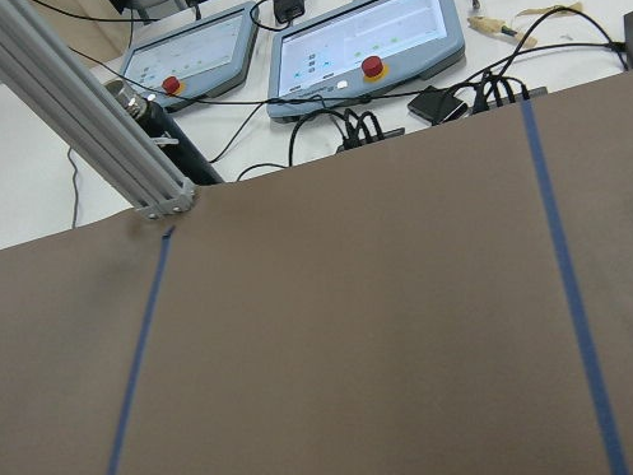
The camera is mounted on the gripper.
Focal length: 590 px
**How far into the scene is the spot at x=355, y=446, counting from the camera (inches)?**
About 16.9 in.

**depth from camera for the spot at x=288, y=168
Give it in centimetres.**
Somewhere near 64.0 cm.

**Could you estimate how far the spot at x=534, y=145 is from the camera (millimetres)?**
Its depth is about 516 mm.

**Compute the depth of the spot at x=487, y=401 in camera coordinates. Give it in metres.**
0.407 m.

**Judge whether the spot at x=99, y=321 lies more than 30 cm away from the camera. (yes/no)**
yes

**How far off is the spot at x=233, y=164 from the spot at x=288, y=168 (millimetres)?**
Approximately 246 mm.

